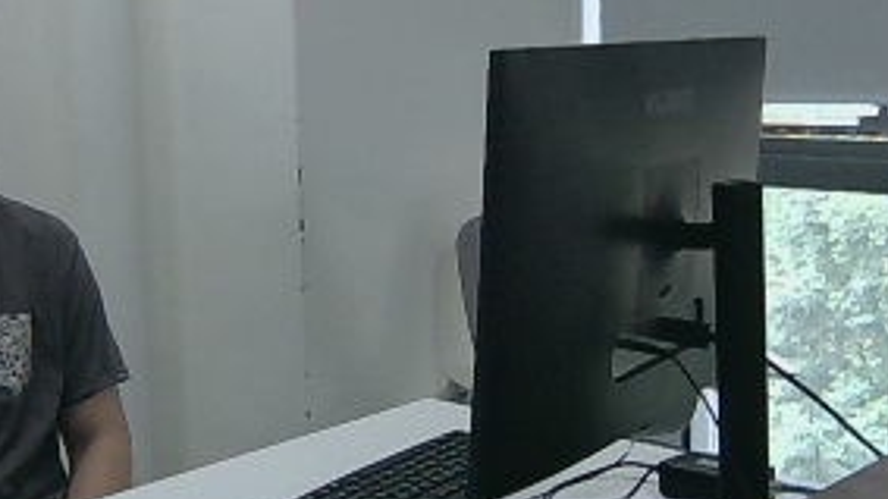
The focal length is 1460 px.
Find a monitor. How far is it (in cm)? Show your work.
Pixel: (607, 227)
Opposite edges: (619, 437), (632, 45)
Apparent span = sqrt((632 - 619)^2 + (437 - 45)^2) = 392 px
Real span ≈ 30.5 cm
Depth = focal length * real span / apparent span = 1460 * 30.5 / 392 = 113.6 cm
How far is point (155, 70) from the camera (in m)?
2.478
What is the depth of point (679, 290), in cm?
120.9
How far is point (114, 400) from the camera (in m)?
1.769
